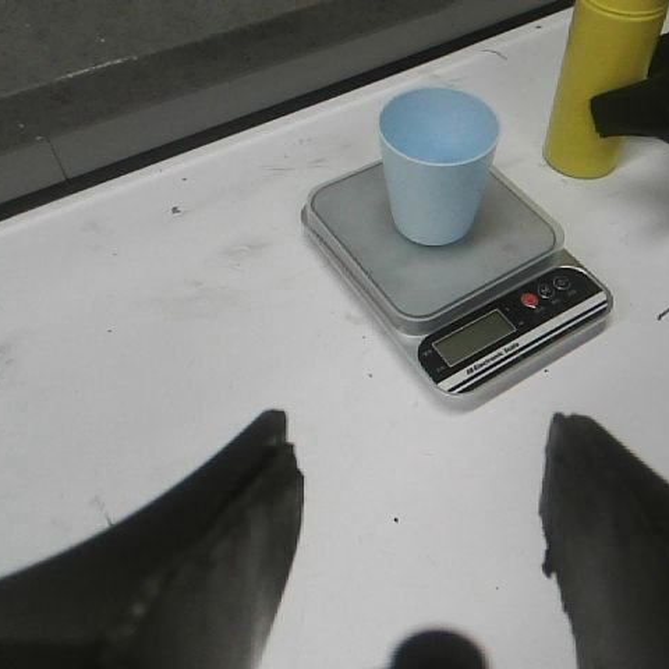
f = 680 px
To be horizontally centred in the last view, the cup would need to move left.
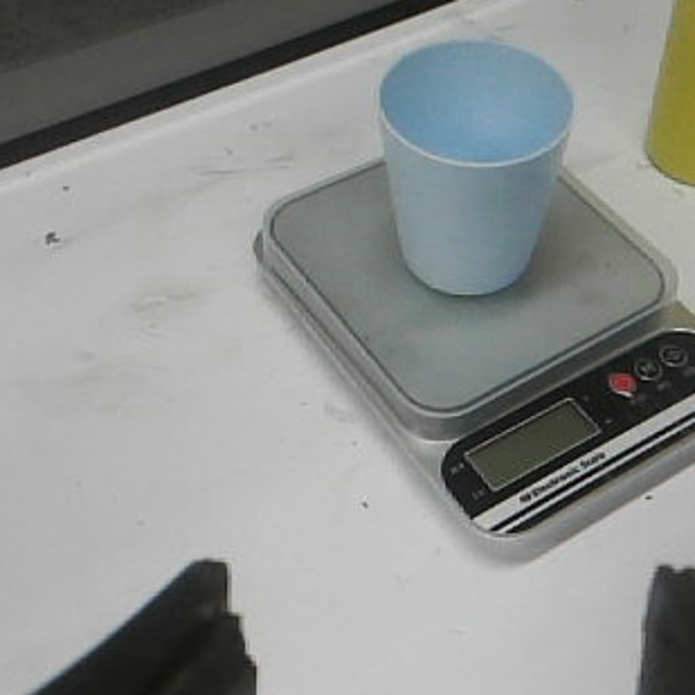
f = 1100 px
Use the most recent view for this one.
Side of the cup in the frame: right.
